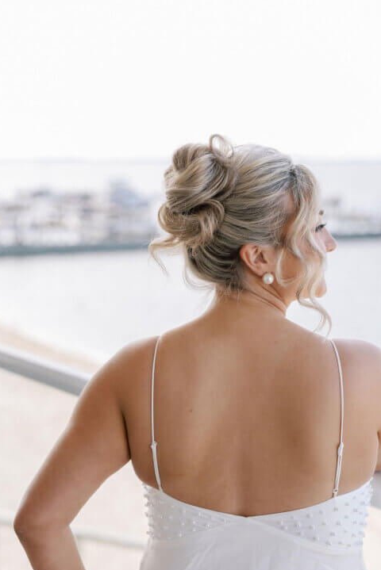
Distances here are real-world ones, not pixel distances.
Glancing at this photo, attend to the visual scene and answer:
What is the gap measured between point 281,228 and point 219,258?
3.8 inches

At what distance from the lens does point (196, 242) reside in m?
1.02

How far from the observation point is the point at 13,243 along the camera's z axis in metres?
42.4

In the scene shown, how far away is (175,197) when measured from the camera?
1.03 meters

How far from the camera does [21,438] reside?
2.73 m

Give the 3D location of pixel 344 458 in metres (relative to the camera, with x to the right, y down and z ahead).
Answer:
(0.20, 0.22, 0.94)

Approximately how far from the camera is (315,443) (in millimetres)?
918

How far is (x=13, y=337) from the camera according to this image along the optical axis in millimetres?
40416

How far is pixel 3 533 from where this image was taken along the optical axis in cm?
199

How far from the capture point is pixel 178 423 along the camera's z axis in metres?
0.96

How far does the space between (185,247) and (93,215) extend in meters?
41.3

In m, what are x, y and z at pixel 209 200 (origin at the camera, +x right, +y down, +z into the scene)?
(0.02, -0.11, 0.98)

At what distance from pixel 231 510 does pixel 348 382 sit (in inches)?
9.3

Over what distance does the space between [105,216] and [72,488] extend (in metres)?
42.0

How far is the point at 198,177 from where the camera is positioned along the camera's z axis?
982 millimetres

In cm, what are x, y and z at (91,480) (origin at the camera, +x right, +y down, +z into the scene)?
(-13, 26, 100)

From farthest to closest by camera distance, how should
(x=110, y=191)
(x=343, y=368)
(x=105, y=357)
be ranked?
(x=110, y=191) → (x=105, y=357) → (x=343, y=368)

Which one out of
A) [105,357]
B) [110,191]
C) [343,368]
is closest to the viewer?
[343,368]

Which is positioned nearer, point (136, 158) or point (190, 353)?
point (190, 353)

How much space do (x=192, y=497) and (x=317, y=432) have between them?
8.0 inches

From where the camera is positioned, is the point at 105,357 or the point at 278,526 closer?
the point at 278,526

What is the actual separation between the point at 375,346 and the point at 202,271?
261mm

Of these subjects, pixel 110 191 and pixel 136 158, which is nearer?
pixel 136 158
